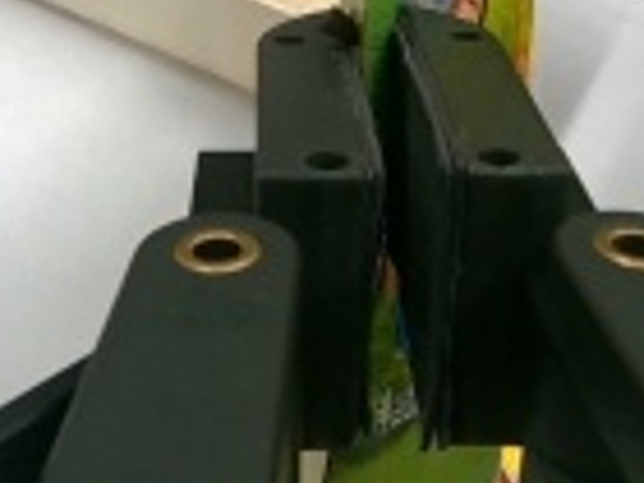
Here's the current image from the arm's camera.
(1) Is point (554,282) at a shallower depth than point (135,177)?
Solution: Yes
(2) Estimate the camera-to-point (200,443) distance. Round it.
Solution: About 6 cm
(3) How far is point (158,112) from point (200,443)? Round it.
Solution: About 34 cm
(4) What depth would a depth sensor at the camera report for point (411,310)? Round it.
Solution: About 10 cm
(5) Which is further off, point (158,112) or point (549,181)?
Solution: Point (158,112)
